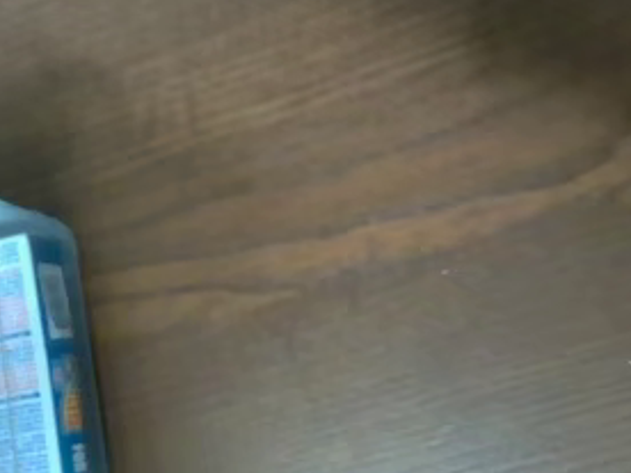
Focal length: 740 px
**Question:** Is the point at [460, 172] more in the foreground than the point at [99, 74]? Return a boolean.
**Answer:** True

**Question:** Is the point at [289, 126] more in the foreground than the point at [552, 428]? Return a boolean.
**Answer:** False

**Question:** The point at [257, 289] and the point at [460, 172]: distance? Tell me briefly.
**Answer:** Best guess: 101 mm.

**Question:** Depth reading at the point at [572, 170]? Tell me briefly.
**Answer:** 295 mm or so.

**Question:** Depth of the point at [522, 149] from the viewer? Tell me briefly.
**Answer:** It's roughly 302 mm from the lens.

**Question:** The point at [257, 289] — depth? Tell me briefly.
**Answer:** 327 mm, roughly.

